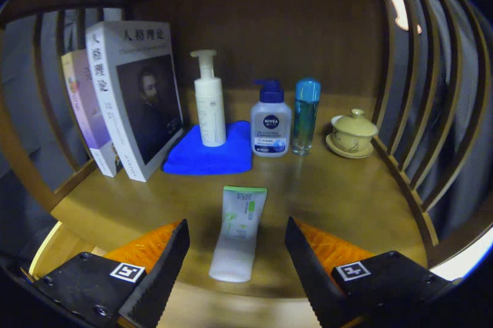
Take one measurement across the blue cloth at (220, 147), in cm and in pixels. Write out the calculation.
Physical span ≈ 12.5 cm
Endpoints: (170, 151), (249, 146)
Span in pixels = √((249 − 170)² + (151 − 146)²) = 79 px
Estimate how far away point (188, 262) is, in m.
0.162
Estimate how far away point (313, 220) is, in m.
0.202
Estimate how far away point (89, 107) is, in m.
0.217
